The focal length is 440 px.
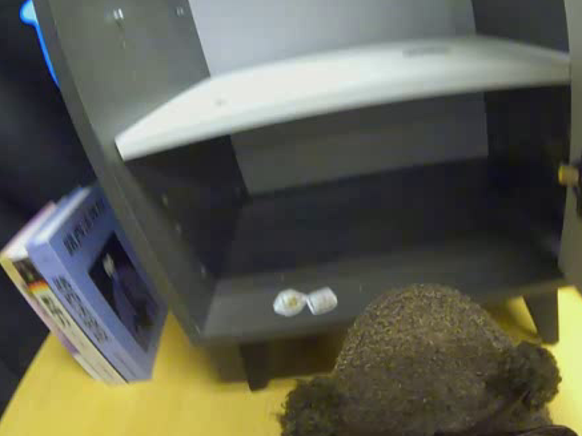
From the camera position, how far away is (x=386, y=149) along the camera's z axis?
22.97 inches

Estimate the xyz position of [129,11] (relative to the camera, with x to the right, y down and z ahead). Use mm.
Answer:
(-149, -213, 331)

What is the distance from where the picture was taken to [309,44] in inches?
19.57

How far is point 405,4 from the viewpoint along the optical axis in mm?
455

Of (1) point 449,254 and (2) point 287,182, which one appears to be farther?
(2) point 287,182

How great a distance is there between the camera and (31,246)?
39.2cm

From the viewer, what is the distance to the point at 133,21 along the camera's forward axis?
33.9 cm

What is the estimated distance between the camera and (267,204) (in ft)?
1.953

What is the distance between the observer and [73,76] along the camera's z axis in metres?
0.252

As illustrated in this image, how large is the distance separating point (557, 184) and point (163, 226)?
1.096ft

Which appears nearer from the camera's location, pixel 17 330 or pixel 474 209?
pixel 474 209

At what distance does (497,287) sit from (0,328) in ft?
3.023

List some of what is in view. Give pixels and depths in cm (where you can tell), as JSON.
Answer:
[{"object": "small pale fitting", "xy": [296, 301], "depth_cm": 38.5}, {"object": "small pompom", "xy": [528, 375]}, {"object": "brown fuzzy shoe", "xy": [434, 414]}, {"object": "shoe cabinet", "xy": [338, 68]}]

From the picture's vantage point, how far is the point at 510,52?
302 mm

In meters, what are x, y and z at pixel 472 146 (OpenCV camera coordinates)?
(0.248, -0.119, 0.564)

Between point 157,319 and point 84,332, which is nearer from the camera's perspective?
point 84,332

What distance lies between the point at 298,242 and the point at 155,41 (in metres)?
0.287

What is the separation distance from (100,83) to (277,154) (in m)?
0.341
